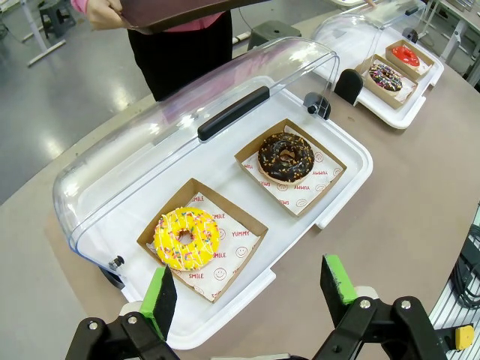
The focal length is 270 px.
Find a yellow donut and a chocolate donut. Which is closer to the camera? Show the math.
Yellow donut: pixel (184, 258), depth: about 35.1 cm
Chocolate donut: pixel (286, 154), depth: about 44.0 cm
Compare the depths: 35.1 < 44.0
Closer to the camera: yellow donut
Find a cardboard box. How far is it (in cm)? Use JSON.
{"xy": [193, 187], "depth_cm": 41.3}
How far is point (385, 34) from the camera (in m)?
0.707
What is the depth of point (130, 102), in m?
1.794
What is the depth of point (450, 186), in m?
0.457
